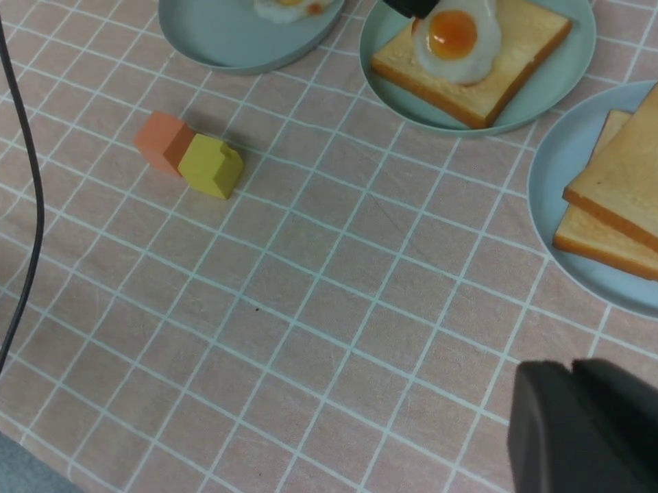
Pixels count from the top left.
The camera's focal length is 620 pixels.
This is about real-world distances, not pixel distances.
Could you work out the distance between pixel x=583, y=224 and pixel x=576, y=44? A rough figure will do.
Answer: Approx. 172 millimetres
Give me the range from the camera to pixel x=576, y=44. A rough figure will do.
Answer: Approx. 513 millimetres
From the camera, how far is pixel x=403, y=264? A rough figure will do.
Answer: Approx. 462 millimetres
How far from pixel x=494, y=52 is pixel x=403, y=264? A rough figure will do.
Answer: Approx. 181 millimetres
Of pixel x=25, y=59 and pixel x=428, y=177, which lies nearer to the camera?
Answer: Pixel x=428, y=177
Estimate the distance from the camera to pixel x=226, y=415. A rough figure will do.
Answer: Approx. 437 millimetres
how far away is pixel x=494, y=52 from the camera in this shot
A rough figure will do.
Answer: Approx. 488 millimetres
How far off is pixel x=25, y=59 from pixel x=428, y=177? A rough figure will do.
Answer: Approx. 437 millimetres
